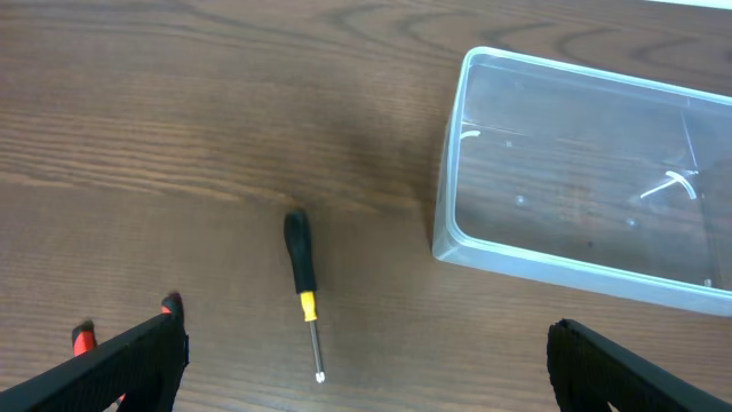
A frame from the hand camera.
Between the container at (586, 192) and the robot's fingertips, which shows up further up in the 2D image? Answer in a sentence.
The container at (586, 192) is further up in the 2D image.
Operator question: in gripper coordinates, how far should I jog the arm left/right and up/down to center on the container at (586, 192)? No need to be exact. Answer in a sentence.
It's 231 mm right and 87 mm down.
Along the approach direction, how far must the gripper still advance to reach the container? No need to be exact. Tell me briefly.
Approximately 287 mm.
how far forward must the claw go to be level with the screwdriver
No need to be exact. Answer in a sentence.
I'd say 235 mm.
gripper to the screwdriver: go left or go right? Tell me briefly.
Left, that's it.
